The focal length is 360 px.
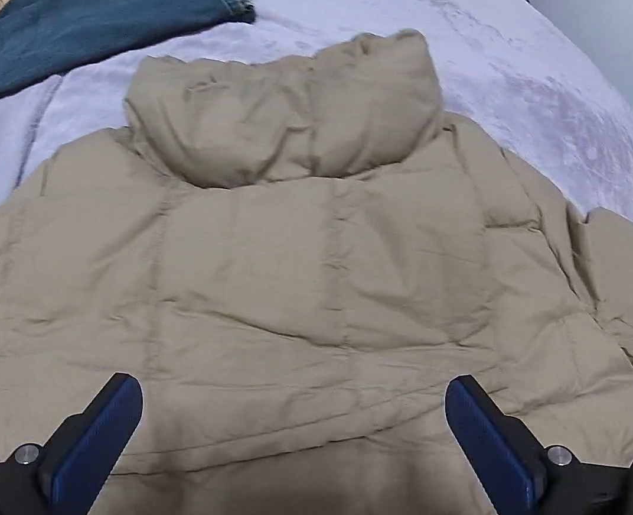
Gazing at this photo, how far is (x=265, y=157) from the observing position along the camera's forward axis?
22.4cm

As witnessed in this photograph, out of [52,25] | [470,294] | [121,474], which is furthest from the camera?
[52,25]

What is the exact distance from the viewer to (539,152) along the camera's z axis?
1.051ft

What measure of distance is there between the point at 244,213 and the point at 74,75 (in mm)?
308

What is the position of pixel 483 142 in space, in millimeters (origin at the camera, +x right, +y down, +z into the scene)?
(129, -89, 250)

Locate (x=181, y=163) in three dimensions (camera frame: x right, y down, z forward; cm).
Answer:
(-8.6, -6.1, 21.9)

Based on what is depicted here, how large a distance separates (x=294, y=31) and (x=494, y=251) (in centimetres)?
33.4

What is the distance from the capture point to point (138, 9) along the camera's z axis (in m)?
0.338

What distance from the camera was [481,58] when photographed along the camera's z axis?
41.2 centimetres

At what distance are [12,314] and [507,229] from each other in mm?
319

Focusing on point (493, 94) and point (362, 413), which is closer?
point (362, 413)

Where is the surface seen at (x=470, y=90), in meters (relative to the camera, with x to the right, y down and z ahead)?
(0.170, -0.181, 0.343)

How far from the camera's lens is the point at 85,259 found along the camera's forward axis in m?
0.175

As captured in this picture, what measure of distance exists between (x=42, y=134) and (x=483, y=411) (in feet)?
1.284

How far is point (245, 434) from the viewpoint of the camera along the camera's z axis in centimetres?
15.0

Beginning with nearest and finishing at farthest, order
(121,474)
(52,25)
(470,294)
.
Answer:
(121,474)
(470,294)
(52,25)

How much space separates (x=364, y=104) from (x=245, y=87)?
8.2 cm

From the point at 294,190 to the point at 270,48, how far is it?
0.221 metres

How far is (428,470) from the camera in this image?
150 mm

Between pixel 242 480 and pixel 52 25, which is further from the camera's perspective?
pixel 52 25

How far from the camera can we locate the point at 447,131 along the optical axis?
251mm

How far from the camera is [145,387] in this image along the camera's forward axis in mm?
151
